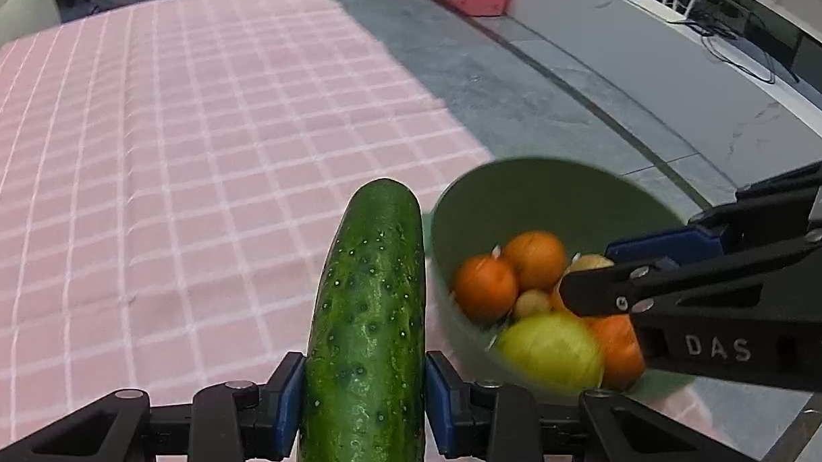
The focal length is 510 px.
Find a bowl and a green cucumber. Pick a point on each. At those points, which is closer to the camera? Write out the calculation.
Bowl: pixel (528, 191), depth: about 35.8 cm
Green cucumber: pixel (370, 332), depth: about 13.4 cm
Comparison: 13.4 < 35.8
Answer: green cucumber
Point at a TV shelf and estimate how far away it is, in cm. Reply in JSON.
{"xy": [630, 35], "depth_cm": 143.3}
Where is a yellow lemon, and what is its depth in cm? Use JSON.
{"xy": [551, 349], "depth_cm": 25.8}
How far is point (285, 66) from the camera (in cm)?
60.3
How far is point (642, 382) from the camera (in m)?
0.275
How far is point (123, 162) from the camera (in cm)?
45.0
